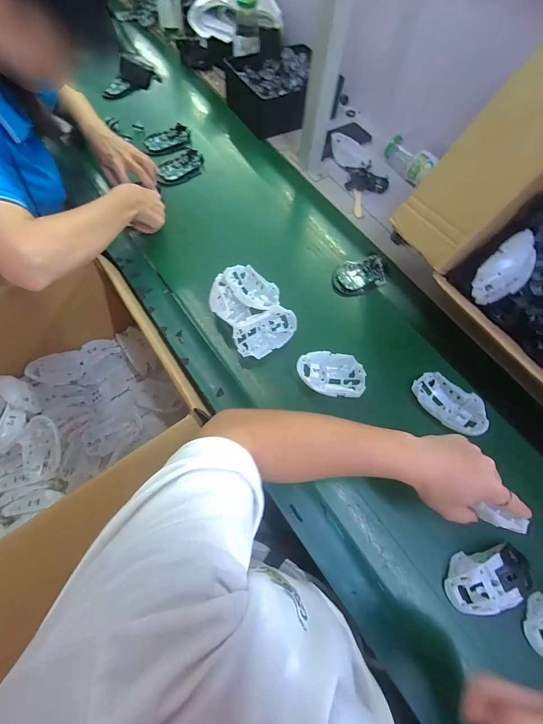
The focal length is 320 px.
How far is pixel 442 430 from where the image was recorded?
49.0 cm

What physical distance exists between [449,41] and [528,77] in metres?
0.283

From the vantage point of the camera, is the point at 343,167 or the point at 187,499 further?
the point at 343,167

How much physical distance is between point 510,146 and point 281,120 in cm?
54.4

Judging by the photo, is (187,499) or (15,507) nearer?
(187,499)

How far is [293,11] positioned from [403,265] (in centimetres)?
92.6

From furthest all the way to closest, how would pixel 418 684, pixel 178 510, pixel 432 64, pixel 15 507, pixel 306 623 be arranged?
pixel 432 64
pixel 15 507
pixel 418 684
pixel 306 623
pixel 178 510

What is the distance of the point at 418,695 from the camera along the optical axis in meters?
0.379

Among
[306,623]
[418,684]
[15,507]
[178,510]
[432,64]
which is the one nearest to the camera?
[178,510]

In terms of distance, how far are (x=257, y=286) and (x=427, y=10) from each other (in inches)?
24.41

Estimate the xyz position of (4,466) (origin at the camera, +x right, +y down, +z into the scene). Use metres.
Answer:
(-0.502, 0.196, 0.598)

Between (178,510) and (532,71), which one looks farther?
(532,71)

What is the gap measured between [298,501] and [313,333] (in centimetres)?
32.0

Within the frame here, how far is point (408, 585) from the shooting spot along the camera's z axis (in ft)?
1.383

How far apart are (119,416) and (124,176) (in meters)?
0.484

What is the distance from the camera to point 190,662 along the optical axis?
0.486ft

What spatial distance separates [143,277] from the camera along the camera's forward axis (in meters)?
0.592

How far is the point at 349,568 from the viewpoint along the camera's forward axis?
1.385ft

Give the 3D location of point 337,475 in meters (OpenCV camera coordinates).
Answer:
(0.078, 0.132, 0.373)

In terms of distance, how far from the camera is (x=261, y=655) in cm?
19.3

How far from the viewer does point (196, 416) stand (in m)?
0.443

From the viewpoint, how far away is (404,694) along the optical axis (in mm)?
377

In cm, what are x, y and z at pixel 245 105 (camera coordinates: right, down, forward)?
(-6.3, -62.3, 77.3)
